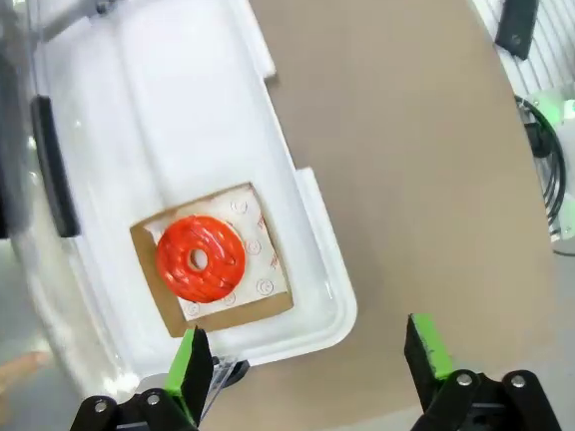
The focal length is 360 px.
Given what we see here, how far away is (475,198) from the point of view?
347 millimetres

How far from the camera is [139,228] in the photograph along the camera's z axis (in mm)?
356

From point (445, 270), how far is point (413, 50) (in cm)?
23.6

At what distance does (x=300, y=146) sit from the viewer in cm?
36.1

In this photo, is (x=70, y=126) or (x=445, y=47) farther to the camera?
(x=70, y=126)

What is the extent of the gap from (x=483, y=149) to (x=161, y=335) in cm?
42.1

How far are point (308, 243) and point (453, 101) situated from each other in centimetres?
21.5

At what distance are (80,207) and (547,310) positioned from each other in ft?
1.911

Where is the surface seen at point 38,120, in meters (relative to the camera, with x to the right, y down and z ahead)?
(-0.152, -0.060, 0.180)

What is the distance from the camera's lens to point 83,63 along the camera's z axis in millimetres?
373

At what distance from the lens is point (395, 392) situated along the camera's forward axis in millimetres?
378

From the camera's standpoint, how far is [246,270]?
37.4cm

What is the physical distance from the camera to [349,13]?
34.4 cm

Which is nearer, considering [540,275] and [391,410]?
[540,275]

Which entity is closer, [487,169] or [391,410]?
[487,169]

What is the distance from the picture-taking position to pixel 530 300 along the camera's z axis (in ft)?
1.146

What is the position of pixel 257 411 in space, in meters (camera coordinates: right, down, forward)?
(-0.036, 0.240, 0.398)

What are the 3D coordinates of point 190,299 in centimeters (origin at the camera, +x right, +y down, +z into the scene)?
(-9.9, 8.6, 35.2)

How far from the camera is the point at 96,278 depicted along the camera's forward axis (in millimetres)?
394

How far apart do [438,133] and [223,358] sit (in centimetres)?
32.8

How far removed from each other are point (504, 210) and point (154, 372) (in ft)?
1.471
